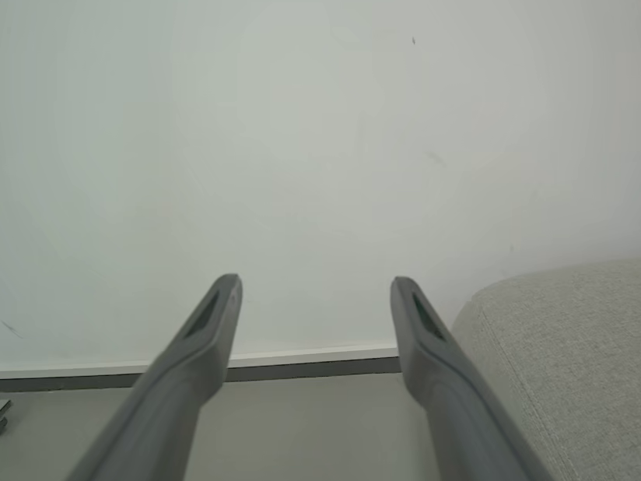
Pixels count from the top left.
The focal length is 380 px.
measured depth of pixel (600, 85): 54 centimeters
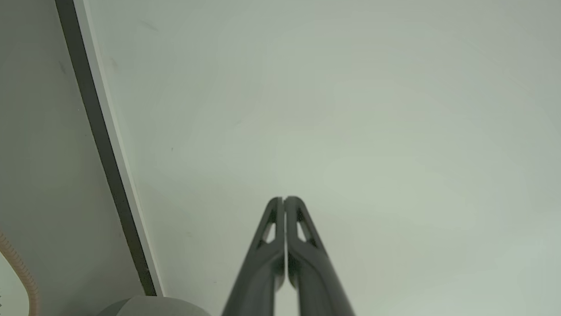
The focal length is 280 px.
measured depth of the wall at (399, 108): 66 centimeters
